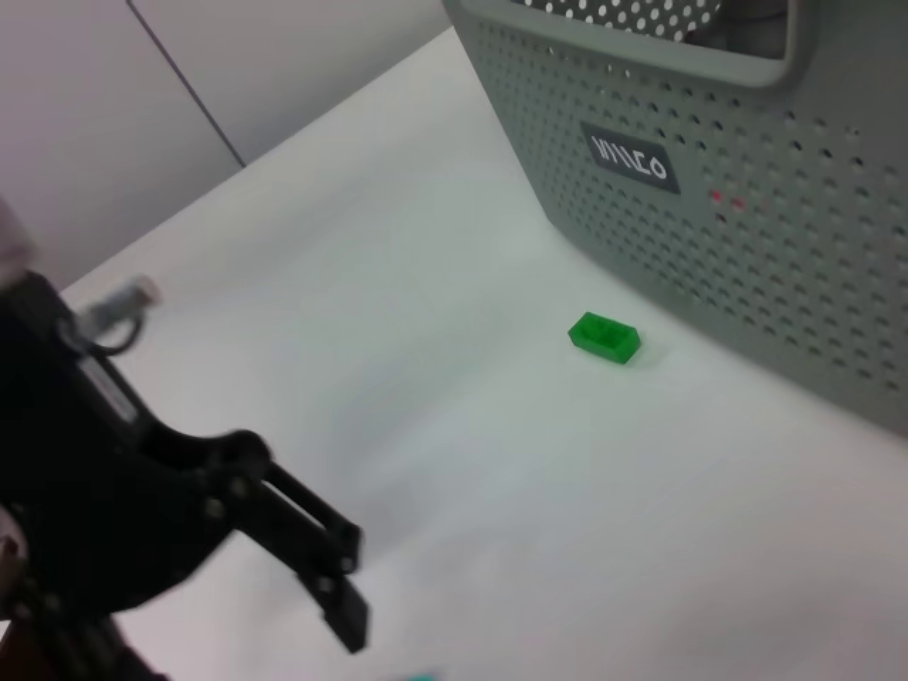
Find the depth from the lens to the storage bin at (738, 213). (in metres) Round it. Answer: around 0.29 m
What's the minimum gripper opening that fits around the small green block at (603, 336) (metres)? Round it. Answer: around 0.02 m
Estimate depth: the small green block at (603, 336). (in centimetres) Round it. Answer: around 40 cm
